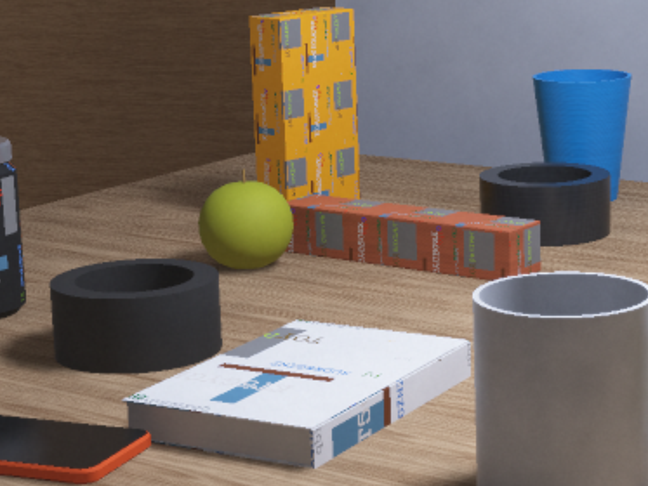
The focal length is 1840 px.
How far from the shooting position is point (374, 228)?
1394mm

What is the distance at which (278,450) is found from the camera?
974 mm

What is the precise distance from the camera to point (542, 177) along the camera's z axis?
1.516m

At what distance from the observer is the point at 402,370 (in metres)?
1.051

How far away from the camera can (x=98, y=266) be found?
1222mm

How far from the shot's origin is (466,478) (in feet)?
3.077

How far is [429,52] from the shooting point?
194.2 centimetres

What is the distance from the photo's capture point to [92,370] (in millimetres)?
1150
